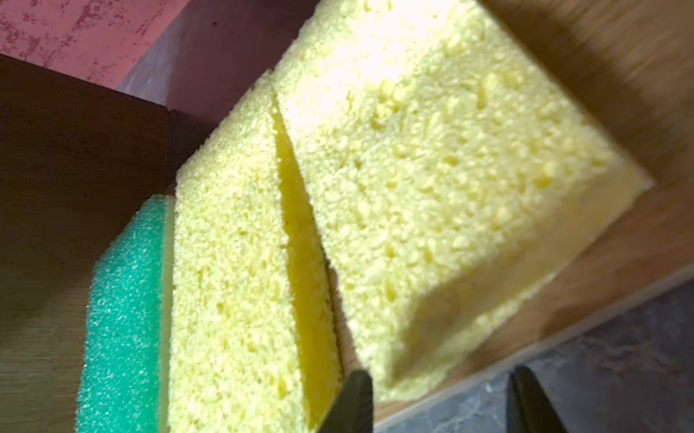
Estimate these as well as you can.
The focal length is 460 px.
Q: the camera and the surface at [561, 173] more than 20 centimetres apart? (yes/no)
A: No
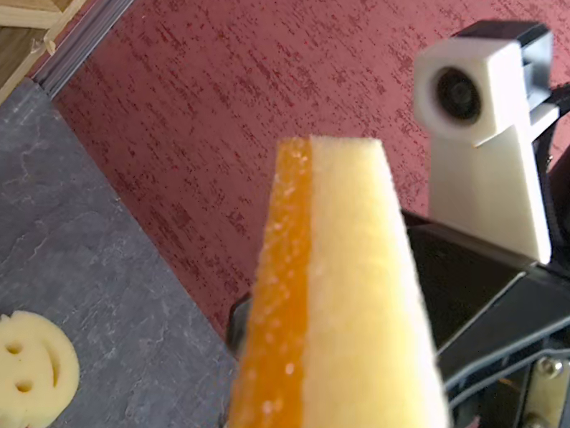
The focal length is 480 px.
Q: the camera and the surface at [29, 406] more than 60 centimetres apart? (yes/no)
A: No
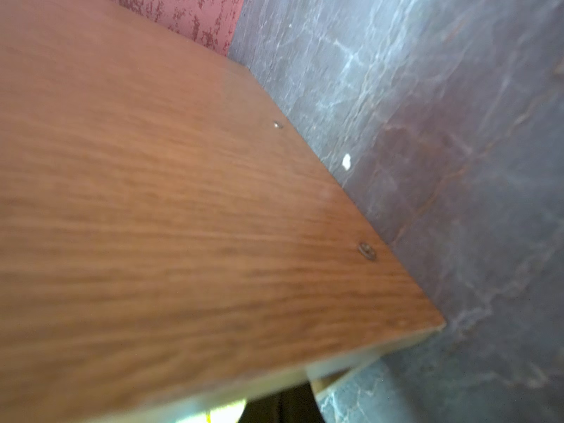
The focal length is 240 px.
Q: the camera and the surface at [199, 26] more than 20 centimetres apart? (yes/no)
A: Yes
